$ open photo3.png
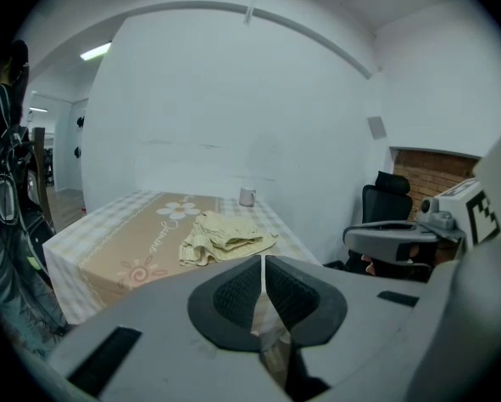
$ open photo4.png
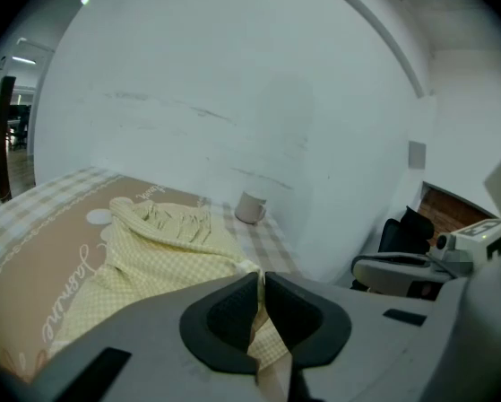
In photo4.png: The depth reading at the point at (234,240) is 0.32 m.
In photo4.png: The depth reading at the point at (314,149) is 0.51 m.
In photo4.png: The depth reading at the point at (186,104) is 0.37 m.
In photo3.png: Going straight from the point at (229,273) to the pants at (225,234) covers 0.24 m.
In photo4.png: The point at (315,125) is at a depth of 0.47 m.
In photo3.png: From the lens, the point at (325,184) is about 0.87 m away.
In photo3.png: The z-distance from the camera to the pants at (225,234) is 0.31 m.
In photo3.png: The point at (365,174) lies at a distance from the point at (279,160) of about 0.95 m.
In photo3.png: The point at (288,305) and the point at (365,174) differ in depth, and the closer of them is the point at (288,305).
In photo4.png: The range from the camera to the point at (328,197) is 0.61 m.
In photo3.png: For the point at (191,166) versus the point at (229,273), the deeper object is the point at (191,166).
